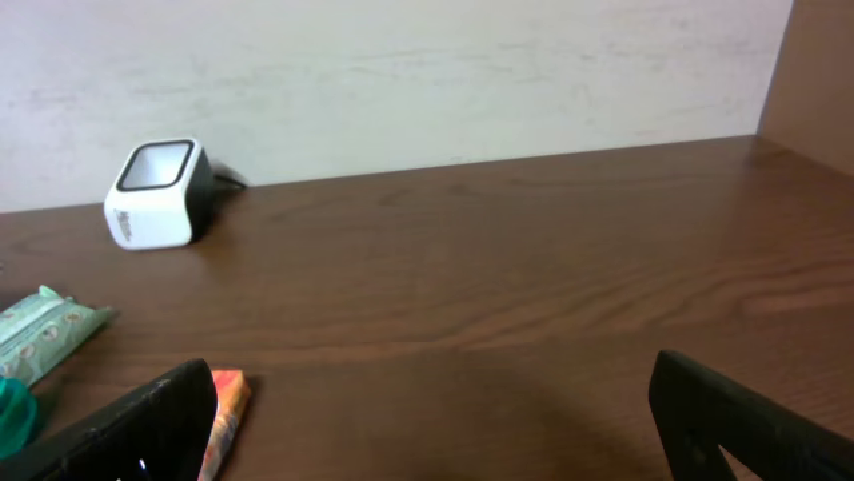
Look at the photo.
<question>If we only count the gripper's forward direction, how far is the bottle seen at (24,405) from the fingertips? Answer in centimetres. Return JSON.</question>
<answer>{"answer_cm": 14.2}</answer>
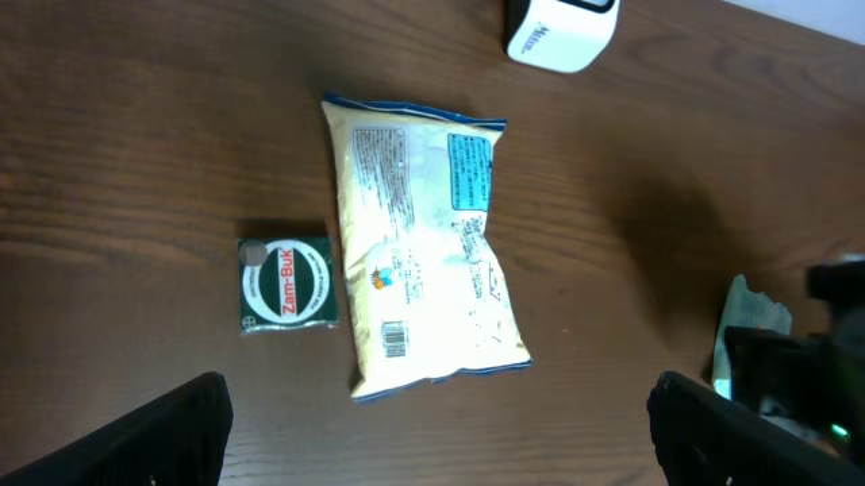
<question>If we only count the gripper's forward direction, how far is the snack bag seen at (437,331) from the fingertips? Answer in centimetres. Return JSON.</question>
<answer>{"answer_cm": 17.7}</answer>
